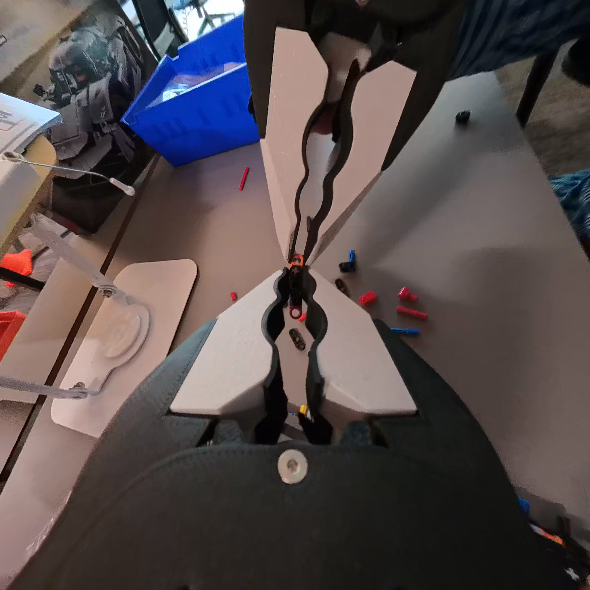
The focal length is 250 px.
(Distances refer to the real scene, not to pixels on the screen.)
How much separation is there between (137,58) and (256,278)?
1.841 ft

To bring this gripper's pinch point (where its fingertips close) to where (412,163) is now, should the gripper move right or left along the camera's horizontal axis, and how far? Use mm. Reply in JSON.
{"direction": "right", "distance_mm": 132}

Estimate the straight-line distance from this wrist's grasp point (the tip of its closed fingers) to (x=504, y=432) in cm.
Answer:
16.8

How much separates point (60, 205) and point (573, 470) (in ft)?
2.29

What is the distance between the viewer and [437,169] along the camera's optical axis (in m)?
0.26

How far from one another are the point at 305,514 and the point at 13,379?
11.66 inches

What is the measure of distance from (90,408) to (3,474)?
0.494 feet

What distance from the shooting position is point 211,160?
45.1 centimetres

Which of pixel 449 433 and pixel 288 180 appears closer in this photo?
pixel 449 433

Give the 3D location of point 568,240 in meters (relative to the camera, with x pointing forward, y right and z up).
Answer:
(0.190, 0.210, 0.042)

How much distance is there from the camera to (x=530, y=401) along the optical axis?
15.9 cm

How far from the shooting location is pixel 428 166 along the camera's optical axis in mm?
269

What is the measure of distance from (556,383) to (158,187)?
60.4cm

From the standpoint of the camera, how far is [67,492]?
256mm

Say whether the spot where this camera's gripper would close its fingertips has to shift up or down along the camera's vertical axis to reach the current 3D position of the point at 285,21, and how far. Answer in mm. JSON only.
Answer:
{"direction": "up", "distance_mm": 96}

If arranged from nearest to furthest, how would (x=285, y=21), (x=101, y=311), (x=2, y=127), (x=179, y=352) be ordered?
1. (x=179, y=352)
2. (x=285, y=21)
3. (x=2, y=127)
4. (x=101, y=311)

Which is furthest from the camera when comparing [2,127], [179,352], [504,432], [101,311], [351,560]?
[101,311]

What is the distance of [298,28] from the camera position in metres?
0.10

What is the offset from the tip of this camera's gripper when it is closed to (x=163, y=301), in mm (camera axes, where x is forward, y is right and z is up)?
(174, -173, -24)

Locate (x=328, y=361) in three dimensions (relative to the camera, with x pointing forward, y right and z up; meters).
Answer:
(0.077, 0.010, -0.021)

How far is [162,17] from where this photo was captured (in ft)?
5.97

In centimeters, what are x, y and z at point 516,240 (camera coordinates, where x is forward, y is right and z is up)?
(20.4, 18.2, 4.5)

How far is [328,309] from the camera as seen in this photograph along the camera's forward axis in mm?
99

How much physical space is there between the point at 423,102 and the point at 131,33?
66.3cm

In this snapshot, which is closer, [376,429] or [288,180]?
[376,429]

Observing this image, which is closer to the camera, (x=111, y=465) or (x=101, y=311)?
(x=111, y=465)

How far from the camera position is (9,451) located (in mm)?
314
